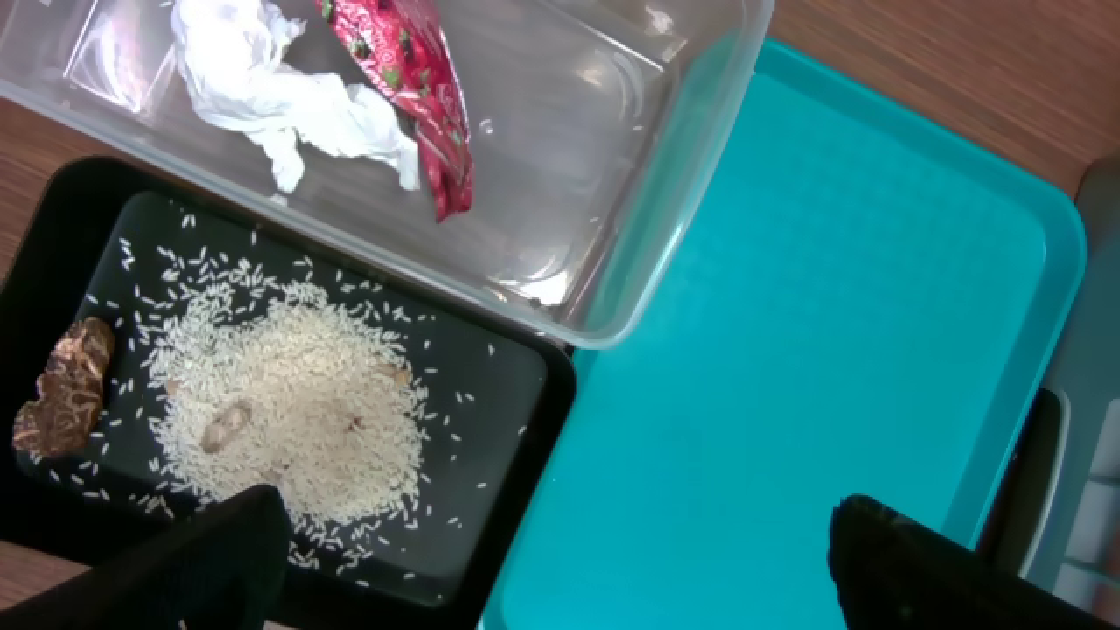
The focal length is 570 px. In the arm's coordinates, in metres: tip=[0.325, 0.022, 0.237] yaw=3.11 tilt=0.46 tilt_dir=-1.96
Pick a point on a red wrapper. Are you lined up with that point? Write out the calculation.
Red wrapper: at (387, 28)
Where the gripper would land: (490, 360)
Gap right in the picture ≈ -0.055 m
Gap up in the picture ≈ 0.170 m
Picture right, in the arm's axes = (cos(yaw), sin(yaw)) = (cos(3.11), sin(3.11)) = (-1.000, 0.032)
Picture up, in the arm's axes = (-sin(yaw), cos(yaw)) = (-0.032, -1.000)
Move = gap right * picture right + gap up * picture up = -0.055 * (-1.000, 0.032) + 0.170 * (-0.032, -1.000) = (0.050, -0.172) m
Goal = tip + move = (0.325, 0.022) + (0.050, -0.172) = (0.375, -0.150) m
Length of the move = sqrt(0.050^2 + (-0.172)^2) = 0.179 m
Lined up (within 0.02 m)? 0.179 >= 0.02, so no
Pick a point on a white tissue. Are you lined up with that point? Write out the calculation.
White tissue: at (286, 105)
Where the gripper would land: (490, 360)
Gap right in the picture ≈ -0.103 m
Gap up in the picture ≈ 0.130 m
Picture right, in the arm's axes = (cos(yaw), sin(yaw)) = (cos(3.11), sin(3.11)) = (-1.000, 0.032)
Picture up, in the arm's axes = (-sin(yaw), cos(yaw)) = (-0.032, -1.000)
Move = gap right * picture right + gap up * picture up = -0.103 * (-1.000, 0.032) + 0.130 * (-0.032, -1.000) = (0.099, -0.133) m
Goal = tip + move = (0.325, 0.022) + (0.099, -0.133) = (0.424, -0.111) m
Length of the move = sqrt(0.099^2 + (-0.133)^2) = 0.166 m
Lined up (within 0.02 m)? 0.166 >= 0.02, so no
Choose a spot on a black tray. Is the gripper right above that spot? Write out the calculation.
Black tray: at (107, 202)
Where the gripper would land: (490, 360)
Gap right in the picture ≈ -0.200 m
Gap up in the picture ≈ 0.084 m
Picture right, in the arm's axes = (cos(yaw), sin(yaw)) = (cos(3.11), sin(3.11)) = (-1.000, 0.032)
Picture up, in the arm's axes = (-sin(yaw), cos(yaw)) = (-0.032, -1.000)
Move = gap right * picture right + gap up * picture up = -0.200 * (-1.000, 0.032) + 0.084 * (-0.032, -1.000) = (0.197, -0.090) m
Goal = tip + move = (0.325, 0.022) + (0.197, -0.090) = (0.522, -0.068) m
Length of the move = sqrt(0.197^2 + (-0.090)^2) = 0.217 m
Lined up (within 0.02 m)? 0.217 >= 0.02, so no
